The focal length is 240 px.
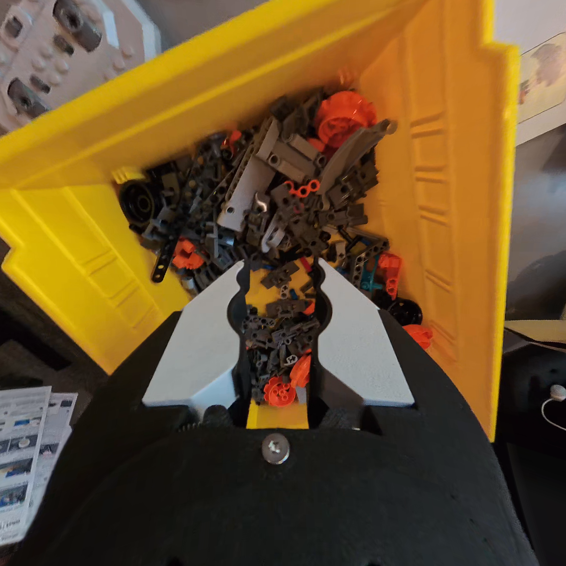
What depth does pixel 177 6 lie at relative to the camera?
0.461 ft

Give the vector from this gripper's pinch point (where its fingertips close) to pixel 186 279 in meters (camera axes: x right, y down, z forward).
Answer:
(-0.082, 0.011, 0.051)

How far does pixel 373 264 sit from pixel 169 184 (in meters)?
0.178

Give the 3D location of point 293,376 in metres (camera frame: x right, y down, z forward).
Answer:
(0.010, 0.093, 0.236)

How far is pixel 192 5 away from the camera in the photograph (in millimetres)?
141

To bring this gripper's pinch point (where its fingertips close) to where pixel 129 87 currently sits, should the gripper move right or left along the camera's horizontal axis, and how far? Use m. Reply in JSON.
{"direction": "left", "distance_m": 0.050}

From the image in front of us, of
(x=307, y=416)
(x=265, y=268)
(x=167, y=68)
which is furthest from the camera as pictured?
(x=307, y=416)

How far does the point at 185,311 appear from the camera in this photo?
0.309ft

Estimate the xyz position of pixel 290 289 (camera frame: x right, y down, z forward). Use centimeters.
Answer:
(0.7, 0.7, 22.7)

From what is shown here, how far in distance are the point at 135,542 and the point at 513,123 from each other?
6.18 inches

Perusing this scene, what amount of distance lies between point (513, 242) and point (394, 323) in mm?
223

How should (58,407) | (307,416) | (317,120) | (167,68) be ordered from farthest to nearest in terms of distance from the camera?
(58,407), (307,416), (317,120), (167,68)

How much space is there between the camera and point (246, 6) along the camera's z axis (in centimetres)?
14.2

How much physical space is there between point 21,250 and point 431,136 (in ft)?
0.665

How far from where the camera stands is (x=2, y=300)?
1.004m

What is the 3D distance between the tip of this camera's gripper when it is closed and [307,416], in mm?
190

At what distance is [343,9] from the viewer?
3.09 inches

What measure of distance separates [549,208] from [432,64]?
196 millimetres

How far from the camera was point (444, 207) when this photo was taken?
13.0cm

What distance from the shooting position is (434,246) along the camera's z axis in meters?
0.150

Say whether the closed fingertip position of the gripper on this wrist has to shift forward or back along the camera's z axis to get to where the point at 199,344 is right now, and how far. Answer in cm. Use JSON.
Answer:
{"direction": "back", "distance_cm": 7.3}

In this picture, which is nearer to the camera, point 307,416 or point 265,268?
point 265,268

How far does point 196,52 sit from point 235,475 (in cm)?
11.5

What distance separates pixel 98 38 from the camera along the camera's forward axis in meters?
0.119

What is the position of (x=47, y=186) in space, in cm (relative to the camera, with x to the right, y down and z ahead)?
(-12.2, -5.0, 12.3)

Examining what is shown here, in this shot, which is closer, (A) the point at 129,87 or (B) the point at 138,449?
(B) the point at 138,449

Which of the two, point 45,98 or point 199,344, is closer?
point 199,344
